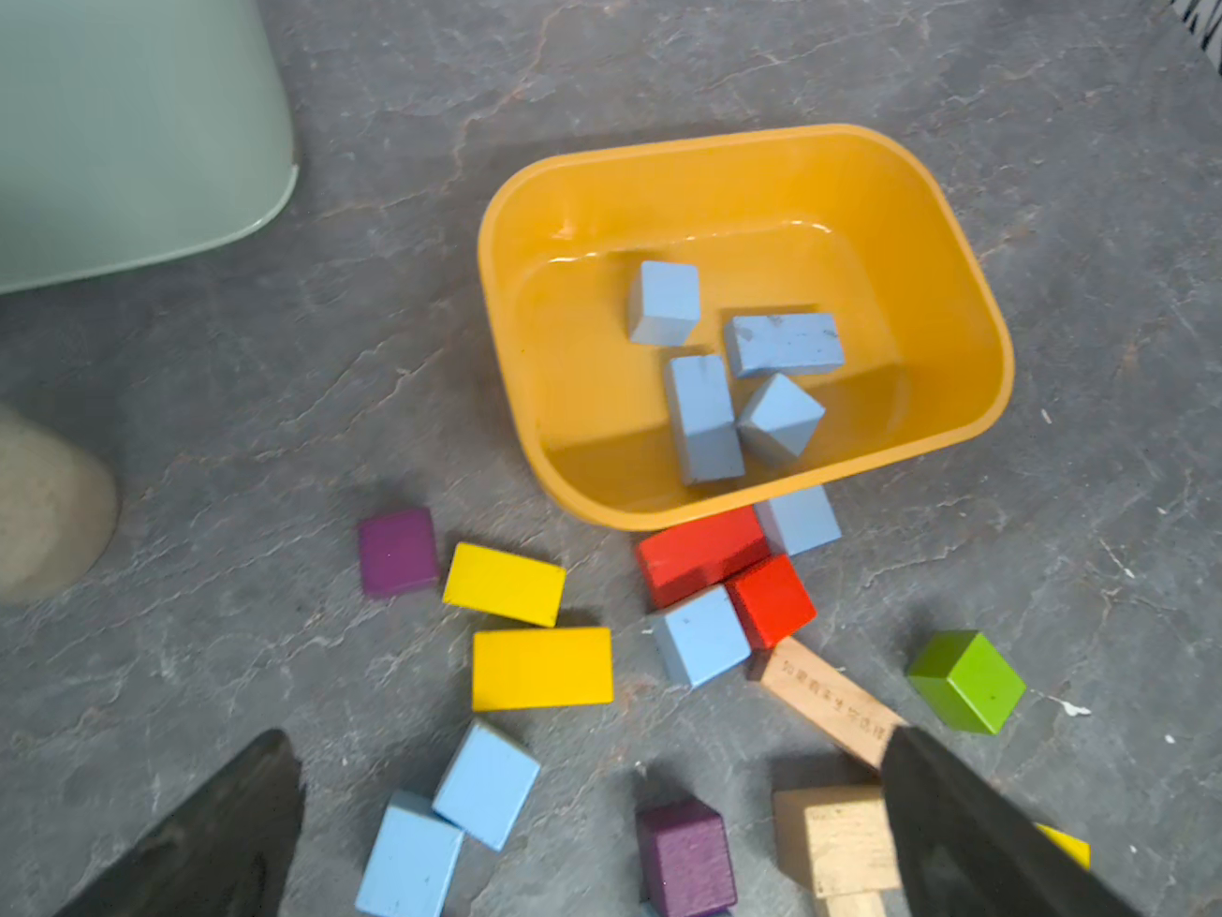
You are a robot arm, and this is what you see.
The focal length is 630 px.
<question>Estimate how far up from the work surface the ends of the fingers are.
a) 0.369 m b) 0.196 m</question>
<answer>b</answer>
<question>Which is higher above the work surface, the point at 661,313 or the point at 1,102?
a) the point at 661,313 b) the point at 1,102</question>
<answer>b</answer>
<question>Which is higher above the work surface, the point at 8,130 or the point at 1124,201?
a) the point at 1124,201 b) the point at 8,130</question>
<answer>b</answer>
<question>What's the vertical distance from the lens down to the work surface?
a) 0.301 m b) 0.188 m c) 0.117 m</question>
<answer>a</answer>
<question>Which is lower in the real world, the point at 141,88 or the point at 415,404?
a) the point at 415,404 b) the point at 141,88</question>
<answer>a</answer>
